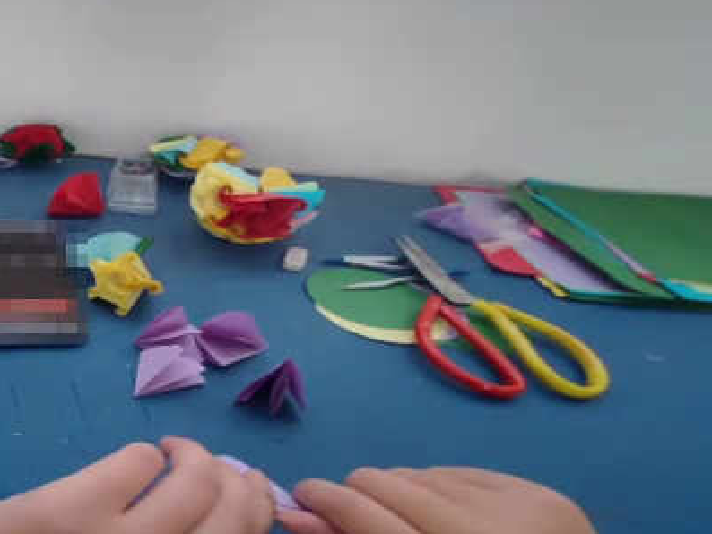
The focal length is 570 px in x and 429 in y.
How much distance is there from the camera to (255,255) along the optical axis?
0.474m

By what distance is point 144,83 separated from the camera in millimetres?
612

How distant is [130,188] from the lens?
52.0cm

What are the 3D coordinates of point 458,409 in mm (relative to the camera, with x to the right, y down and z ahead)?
(55, 110, 384)

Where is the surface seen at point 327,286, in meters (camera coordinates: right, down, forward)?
(-0.018, 0.018, 0.463)

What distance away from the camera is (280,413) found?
0.317 meters

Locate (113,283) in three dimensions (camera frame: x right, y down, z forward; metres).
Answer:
(-0.140, 0.010, 0.343)

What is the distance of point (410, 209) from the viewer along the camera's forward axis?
2.113ft

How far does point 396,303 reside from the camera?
46.6cm

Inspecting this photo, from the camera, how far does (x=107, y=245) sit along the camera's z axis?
0.371 meters

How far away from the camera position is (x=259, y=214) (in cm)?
44.4

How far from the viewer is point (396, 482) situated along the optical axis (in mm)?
224
